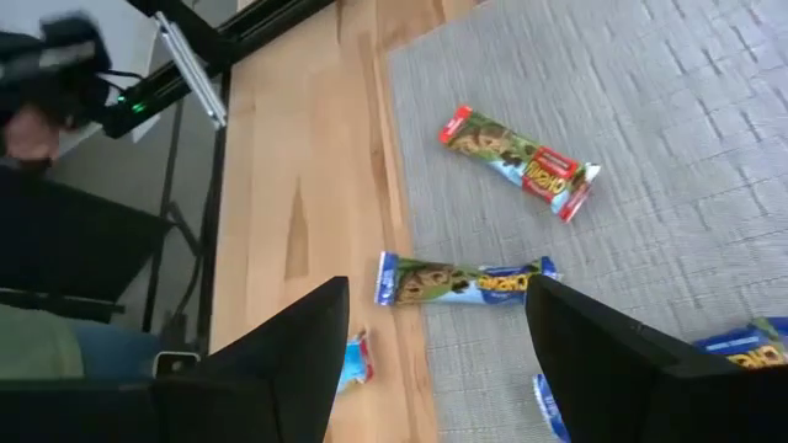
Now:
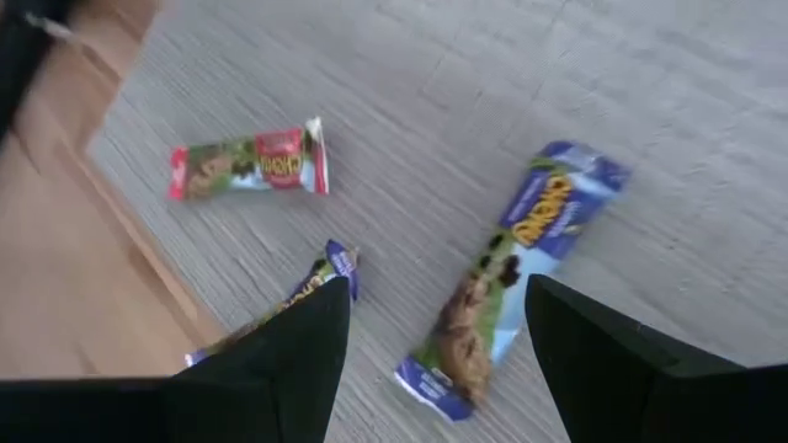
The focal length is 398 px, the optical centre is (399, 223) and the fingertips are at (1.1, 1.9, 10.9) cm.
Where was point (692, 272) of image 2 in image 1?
out of view
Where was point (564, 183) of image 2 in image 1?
[775, 356]
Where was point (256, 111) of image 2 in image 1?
[544, 122]
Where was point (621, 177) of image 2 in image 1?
out of view
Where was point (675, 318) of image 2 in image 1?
out of view
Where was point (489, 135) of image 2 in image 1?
[730, 274]
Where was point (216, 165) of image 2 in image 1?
[492, 143]
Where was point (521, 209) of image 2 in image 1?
[723, 348]
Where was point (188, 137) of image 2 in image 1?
[474, 100]
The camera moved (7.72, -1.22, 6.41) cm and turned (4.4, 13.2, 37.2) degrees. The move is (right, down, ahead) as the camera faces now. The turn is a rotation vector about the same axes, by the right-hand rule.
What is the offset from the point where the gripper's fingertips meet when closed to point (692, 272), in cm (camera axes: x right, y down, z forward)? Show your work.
In image 1: out of view, so can't triangulate
Depth by eye ≈ 16.1 cm
Right of the camera = (x - centre x) · depth / focal length = (692 - 399) · 16.1 / 398 = 11.9 cm
Down from the camera = (y - centre y) · depth / focal length = (272 - 223) · 16.1 / 398 = 2.0 cm
From the fingertips = (right, down, depth) - fingertips = (11.9, 2.0, 16.1) - (1.1, 1.9, 10.9) = (10.8, 0.1, 5.2) cm
If I closed now, would that point be between the fingertips? no
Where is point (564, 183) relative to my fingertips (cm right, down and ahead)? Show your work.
In image 1: (775, 356)
Lens distortion: small
With the camera's turn undone = (775, 356) rotated by (-4.4, -13.2, -37.2) degrees = (647, 173)
Disparity in x = 647 - 564 = 83 px
Pixels from centre = 647 - 399 = 248 px
Depth = (focal length · move right - pixels from centre · move ahead) / disparity = (398 · 7.72 - 248 · 6.41) / 83 = (3072.56 - 1589.68) / 83 = 1482.88 / 83 = 17.9 cm
Right of the camera = (x - centre x) · depth / focal length = (564 - 399) · 17.9 / 398 = 7.4 cm
Down from the camera = (y - centre y) · depth / focal length = (183 - 223) · 17.9 / 398 = -1.8 cm
From the fingertips = (right, down, depth) - fingertips = (7.4, -1.8, 17.9) - (1.1, 1.9, 10.9) = (6.3, -3.7, 7.0) cm
If I closed now, would that point be between the fingertips? no
